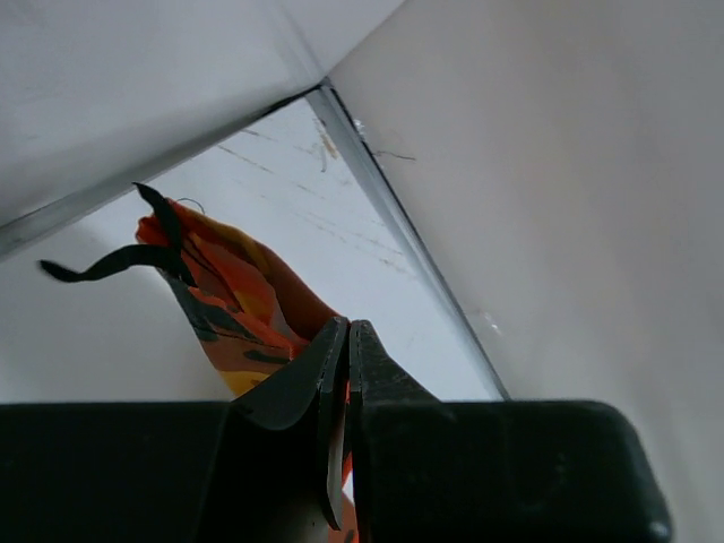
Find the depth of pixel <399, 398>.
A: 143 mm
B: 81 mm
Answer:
B
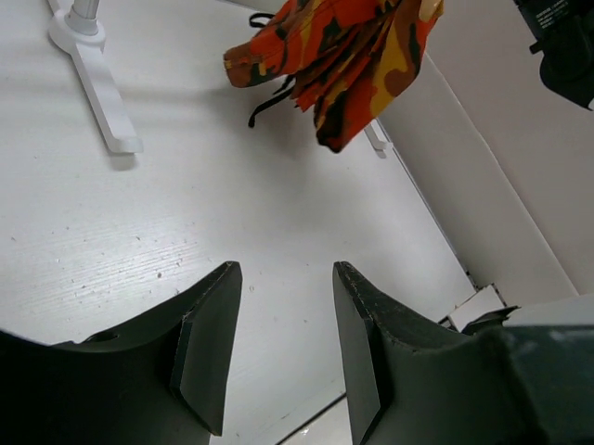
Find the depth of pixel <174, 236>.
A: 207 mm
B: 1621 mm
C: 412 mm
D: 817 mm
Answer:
C
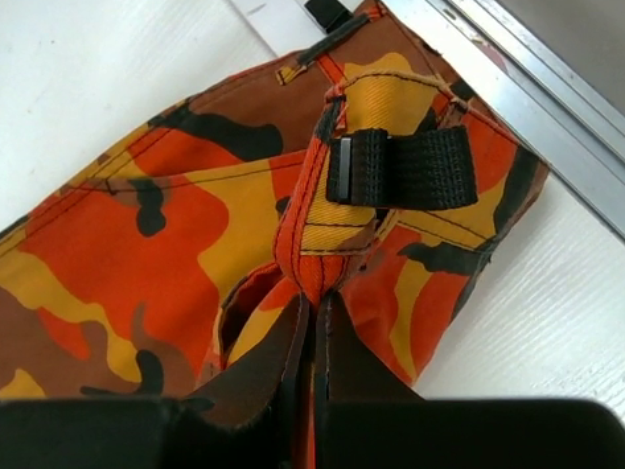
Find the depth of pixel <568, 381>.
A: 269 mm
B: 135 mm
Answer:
A
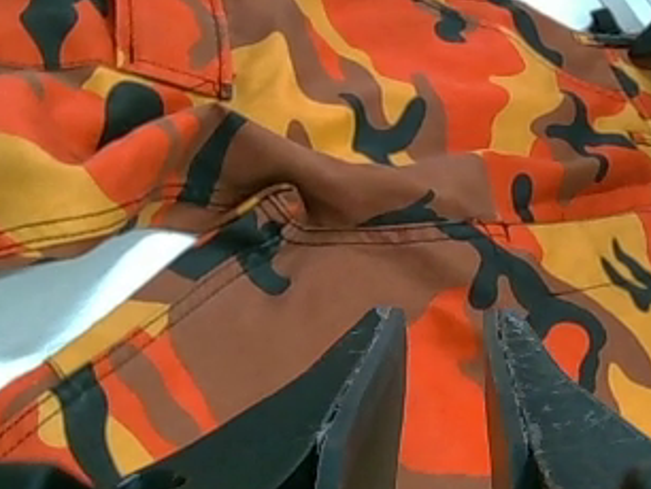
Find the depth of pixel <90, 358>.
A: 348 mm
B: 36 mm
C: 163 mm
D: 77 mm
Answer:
A
